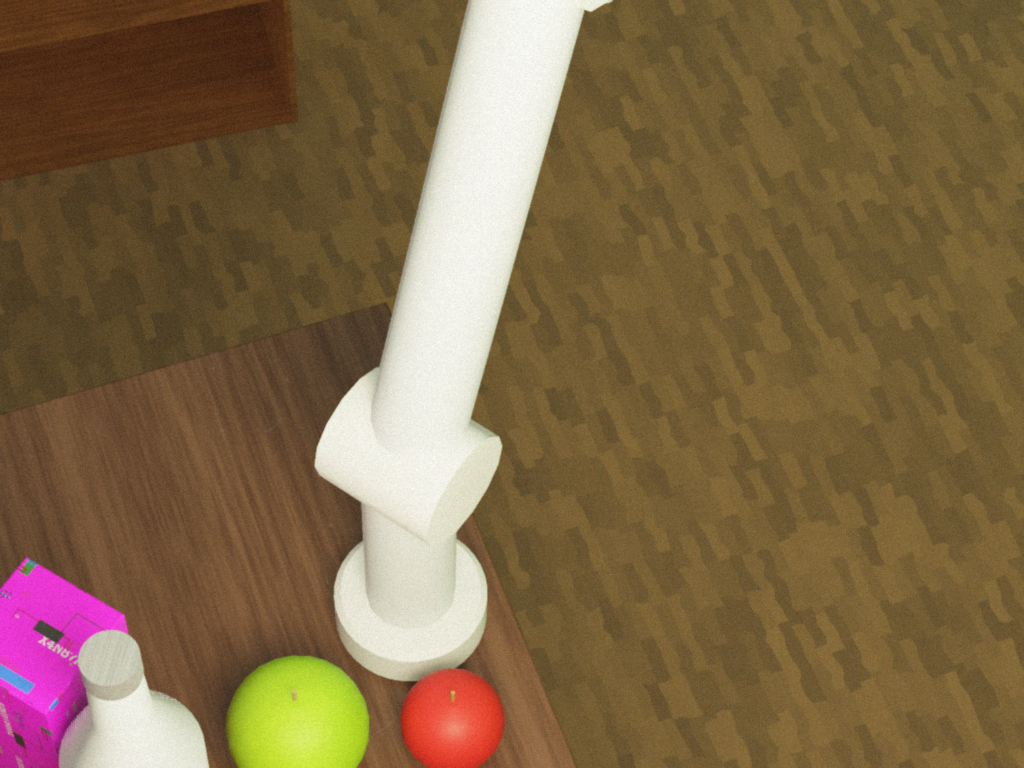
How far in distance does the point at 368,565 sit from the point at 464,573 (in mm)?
82

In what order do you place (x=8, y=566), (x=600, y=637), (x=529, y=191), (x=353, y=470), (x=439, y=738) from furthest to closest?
(x=600, y=637) → (x=8, y=566) → (x=439, y=738) → (x=353, y=470) → (x=529, y=191)

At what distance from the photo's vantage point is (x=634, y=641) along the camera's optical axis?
245.7 centimetres

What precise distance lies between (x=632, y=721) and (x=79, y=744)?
1124mm

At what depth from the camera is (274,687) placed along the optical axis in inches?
59.91

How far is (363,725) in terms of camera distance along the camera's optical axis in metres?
1.534

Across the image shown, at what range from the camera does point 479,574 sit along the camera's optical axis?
161.0 cm

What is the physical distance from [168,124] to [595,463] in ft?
1.946

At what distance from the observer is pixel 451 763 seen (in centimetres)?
154.4

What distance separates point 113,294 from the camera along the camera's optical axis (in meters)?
2.647

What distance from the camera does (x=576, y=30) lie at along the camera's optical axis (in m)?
1.263

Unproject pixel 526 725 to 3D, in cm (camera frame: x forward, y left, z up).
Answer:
(159.6, -0.9, -20.6)

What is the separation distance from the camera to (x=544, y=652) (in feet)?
8.033

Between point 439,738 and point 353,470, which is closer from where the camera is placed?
point 353,470

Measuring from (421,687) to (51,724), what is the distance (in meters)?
0.257

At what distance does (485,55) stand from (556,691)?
125.1 centimetres

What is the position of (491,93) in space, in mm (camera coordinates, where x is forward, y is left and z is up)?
(1268, 10, 139)

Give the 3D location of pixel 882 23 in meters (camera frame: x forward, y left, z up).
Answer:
(2.858, -0.401, 0.390)

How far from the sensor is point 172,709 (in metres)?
1.363

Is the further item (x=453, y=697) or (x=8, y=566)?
(x=8, y=566)

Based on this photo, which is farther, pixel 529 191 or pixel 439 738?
pixel 439 738

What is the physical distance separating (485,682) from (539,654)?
89.1cm

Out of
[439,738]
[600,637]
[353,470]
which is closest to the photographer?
[353,470]
